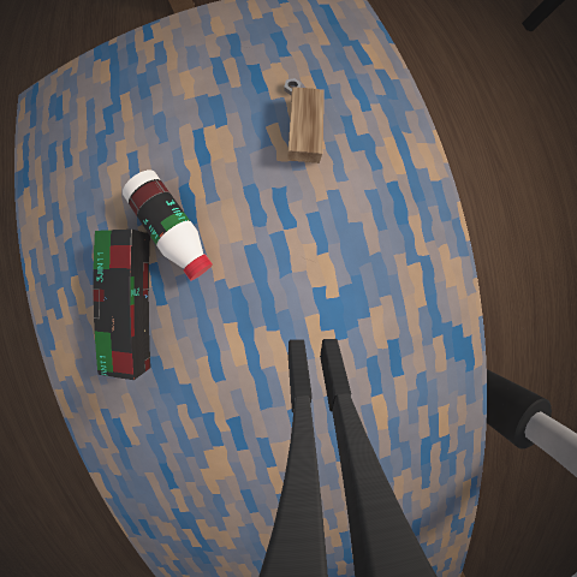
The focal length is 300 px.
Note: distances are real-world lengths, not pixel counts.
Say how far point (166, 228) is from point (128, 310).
96 millimeters

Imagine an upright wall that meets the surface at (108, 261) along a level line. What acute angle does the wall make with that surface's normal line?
0°

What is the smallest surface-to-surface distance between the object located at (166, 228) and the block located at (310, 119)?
130 millimeters

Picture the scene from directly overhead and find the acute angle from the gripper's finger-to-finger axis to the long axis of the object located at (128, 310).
88°

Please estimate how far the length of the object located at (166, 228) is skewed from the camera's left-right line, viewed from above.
53°

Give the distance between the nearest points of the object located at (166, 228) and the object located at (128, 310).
6 millimeters

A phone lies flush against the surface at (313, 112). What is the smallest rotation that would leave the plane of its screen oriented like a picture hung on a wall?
90°

